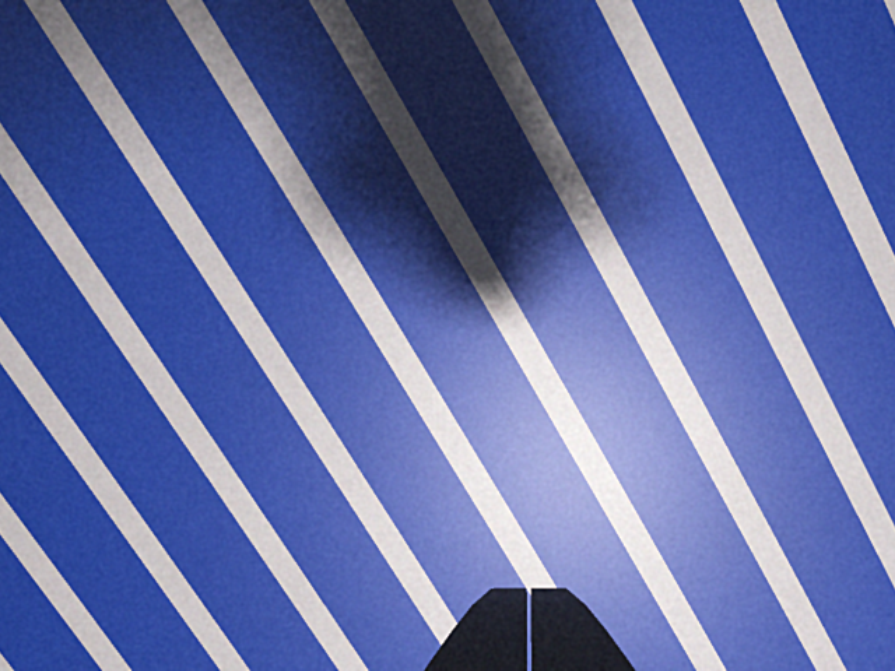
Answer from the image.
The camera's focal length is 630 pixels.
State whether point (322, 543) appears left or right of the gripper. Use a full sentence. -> Aligning the TCP with point (322, 543) requires a shift to the left.
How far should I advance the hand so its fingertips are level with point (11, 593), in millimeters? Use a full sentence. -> In the pointing direction, the distance still to close between the jaws and point (11, 593) is 119 mm.
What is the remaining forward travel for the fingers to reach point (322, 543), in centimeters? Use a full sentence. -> Ignoring sideways offset, point (322, 543) is ahead of the fingertips along the gripper's axis by 11.9 cm.
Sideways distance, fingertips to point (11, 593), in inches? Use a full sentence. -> The side offset from the fingertips to point (11, 593) works out to 8.5 in to the left.
